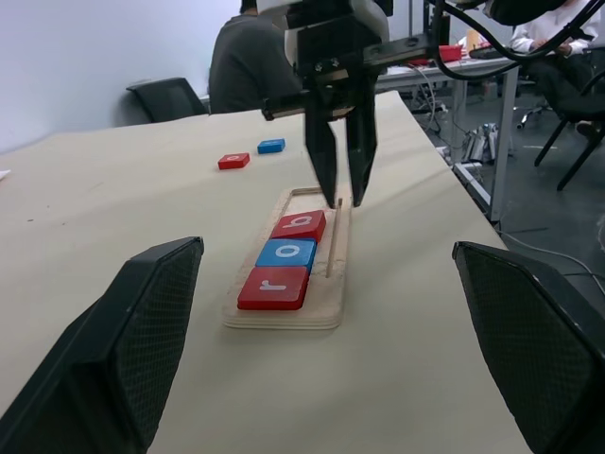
> How far does the camera sit from the spot at pixel (570, 288)? (in millimeters)
Around 68 millimeters.
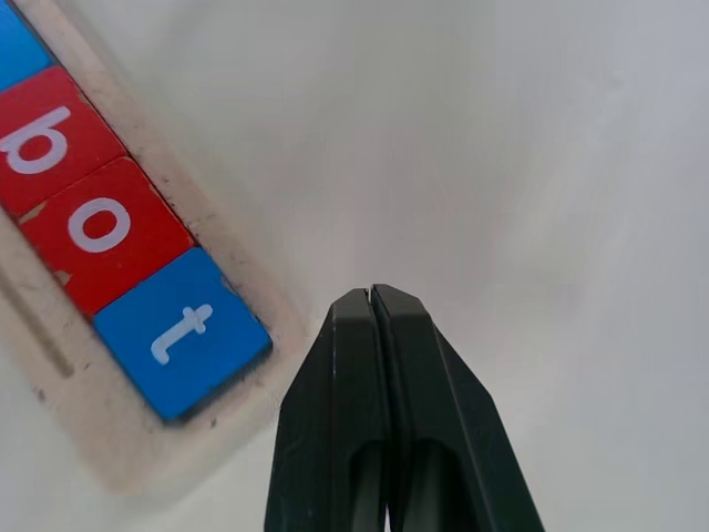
> How far does the camera sit from the spot at pixel (92, 52)? (in millimeters)
Around 127 millimeters.
